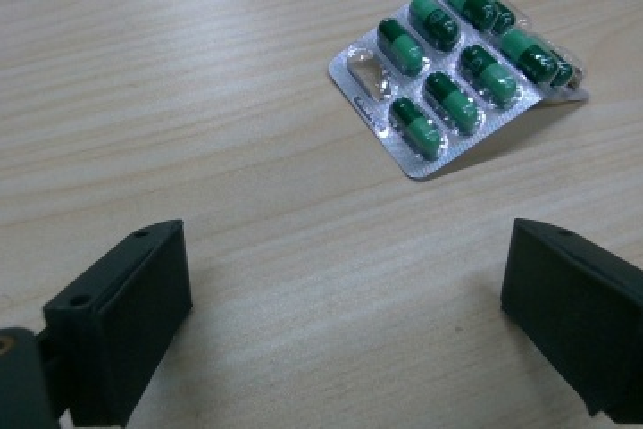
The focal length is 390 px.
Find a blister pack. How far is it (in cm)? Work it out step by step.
Location: (450, 68)
Edges: (361, 117), (531, 34)
Apparent size = sqrt((531 - 361)**2 + (117 - 34)**2) = 189 px
True size ~ 5.8 cm
Depth = focal length * true size / apparent size = 390 * 5.8 / 189 = 12.0 cm
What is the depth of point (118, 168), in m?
0.118
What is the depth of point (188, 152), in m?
0.121
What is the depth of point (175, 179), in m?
0.116
